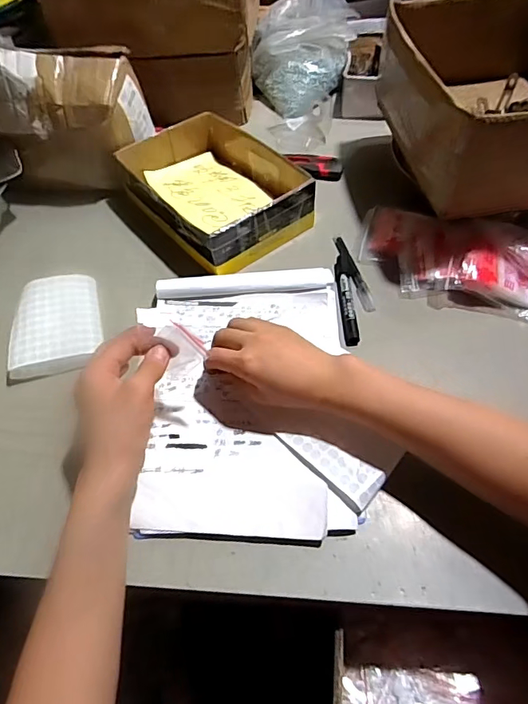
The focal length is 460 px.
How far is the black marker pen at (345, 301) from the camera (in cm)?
56.2
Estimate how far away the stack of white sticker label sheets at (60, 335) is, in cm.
55.6
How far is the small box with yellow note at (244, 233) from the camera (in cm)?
64.8
